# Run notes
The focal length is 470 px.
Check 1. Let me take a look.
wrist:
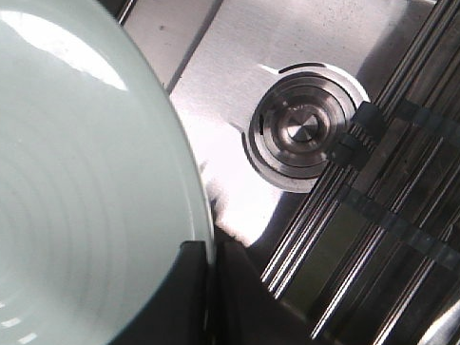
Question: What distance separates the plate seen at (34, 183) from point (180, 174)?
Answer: About 2.2 inches.

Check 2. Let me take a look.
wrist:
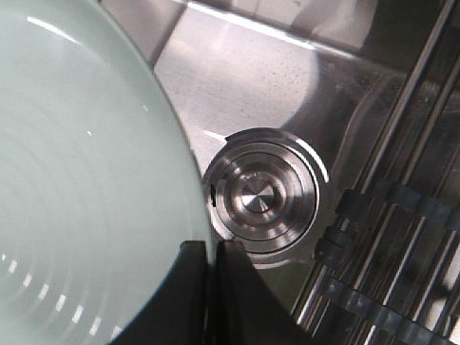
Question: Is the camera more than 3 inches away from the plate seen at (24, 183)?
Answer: Yes.

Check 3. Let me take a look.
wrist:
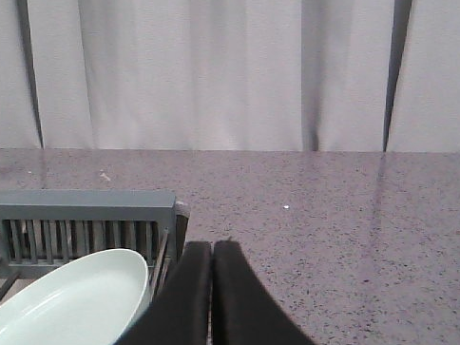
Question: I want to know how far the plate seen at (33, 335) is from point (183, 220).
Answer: About 6.4 inches.

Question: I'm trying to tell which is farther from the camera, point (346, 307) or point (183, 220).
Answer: Point (183, 220).

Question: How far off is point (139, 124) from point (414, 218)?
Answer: About 14.3 inches.

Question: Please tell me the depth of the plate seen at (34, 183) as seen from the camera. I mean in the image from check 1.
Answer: About 6.5 inches.

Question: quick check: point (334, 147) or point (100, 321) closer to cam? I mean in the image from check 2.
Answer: Point (100, 321).

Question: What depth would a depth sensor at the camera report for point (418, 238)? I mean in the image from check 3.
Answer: About 16.3 inches.

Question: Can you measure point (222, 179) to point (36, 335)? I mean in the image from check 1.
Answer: About 14.3 inches.

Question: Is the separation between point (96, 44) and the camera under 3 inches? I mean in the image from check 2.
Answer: No.

